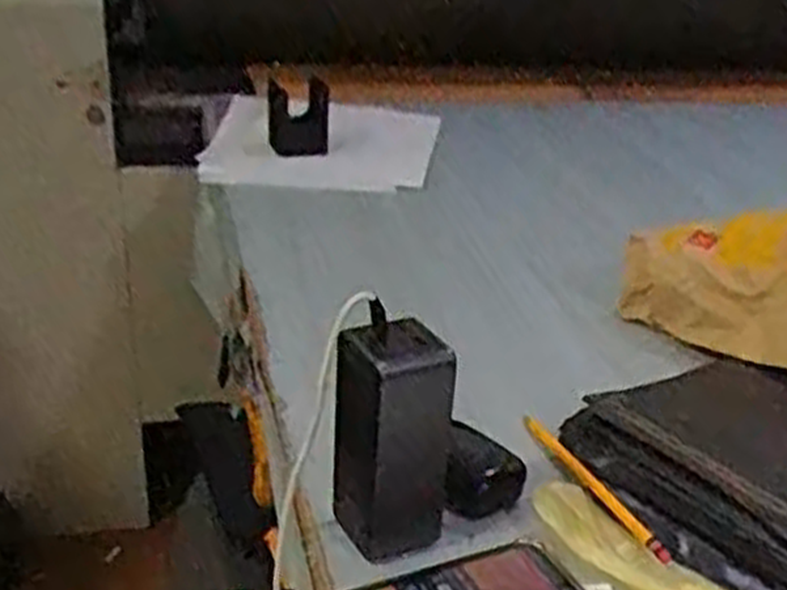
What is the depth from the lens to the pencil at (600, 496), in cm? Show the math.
Opposite edges: (524, 418), (670, 562)
Actual size across the line of sight ≈ 12.9 cm
Size in the image = √((670 - 524)² + (562 - 418)²) = 205 px
Focal length ≈ 1030 px
Distance from the camera = focal length × actual size / size in the image = 1030 × 12.9 / 205 = 64.8 cm
